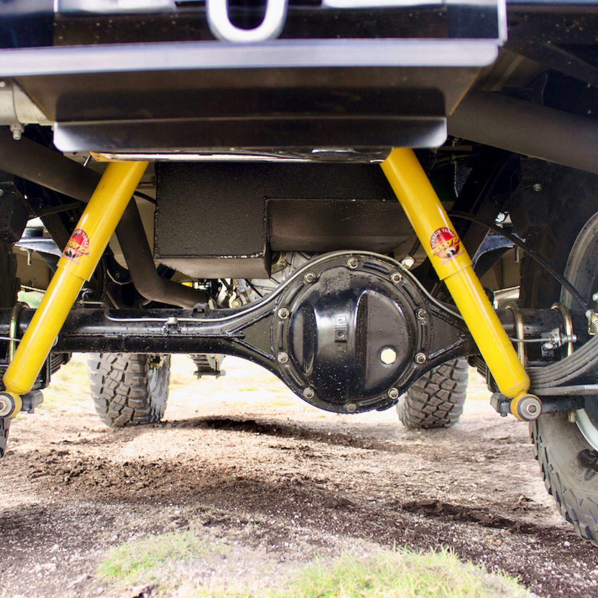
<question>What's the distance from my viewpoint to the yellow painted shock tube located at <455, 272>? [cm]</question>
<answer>119 centimeters</answer>
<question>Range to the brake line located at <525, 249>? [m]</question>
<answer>1.30 meters</answer>
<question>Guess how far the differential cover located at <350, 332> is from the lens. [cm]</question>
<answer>127 centimeters</answer>
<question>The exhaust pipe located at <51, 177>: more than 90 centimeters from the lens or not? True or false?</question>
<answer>true</answer>
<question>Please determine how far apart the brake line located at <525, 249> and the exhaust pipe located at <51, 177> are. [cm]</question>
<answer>92 centimeters</answer>
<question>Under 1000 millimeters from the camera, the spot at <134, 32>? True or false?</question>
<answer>true</answer>
